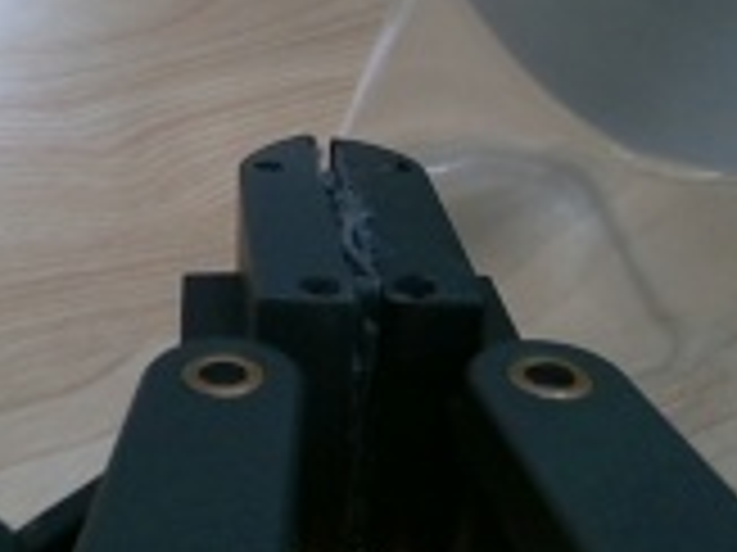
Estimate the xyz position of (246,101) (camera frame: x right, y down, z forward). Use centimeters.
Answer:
(-2.8, -4.0, 22.2)

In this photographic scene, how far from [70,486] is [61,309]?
0.03 metres

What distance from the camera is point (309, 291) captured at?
0.09 metres

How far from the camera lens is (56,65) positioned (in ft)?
0.69

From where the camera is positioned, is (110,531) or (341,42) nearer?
(110,531)

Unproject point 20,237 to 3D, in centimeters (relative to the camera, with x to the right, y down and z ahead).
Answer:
(-6.6, -0.7, 17.8)

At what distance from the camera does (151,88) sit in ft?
0.70

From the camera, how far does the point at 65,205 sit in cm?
18.6

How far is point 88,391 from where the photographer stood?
163 mm

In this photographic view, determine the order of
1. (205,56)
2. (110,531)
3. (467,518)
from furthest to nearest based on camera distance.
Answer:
(205,56) → (467,518) → (110,531)

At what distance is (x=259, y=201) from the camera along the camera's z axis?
0.10 metres

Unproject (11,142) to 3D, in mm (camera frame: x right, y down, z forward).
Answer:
(-73, -27, 192)

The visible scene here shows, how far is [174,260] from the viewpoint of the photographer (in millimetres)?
186

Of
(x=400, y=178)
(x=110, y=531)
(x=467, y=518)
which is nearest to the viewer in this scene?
(x=110, y=531)

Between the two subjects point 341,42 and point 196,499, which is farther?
point 341,42

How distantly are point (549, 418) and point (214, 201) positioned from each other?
0.447 feet

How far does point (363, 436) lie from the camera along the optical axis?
8.8 cm

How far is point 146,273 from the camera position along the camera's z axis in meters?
0.18

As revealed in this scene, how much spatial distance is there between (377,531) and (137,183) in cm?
12.3

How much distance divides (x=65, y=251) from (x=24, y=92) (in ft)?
0.15

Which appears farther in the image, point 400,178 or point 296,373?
point 400,178

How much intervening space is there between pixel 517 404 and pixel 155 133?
0.488 ft
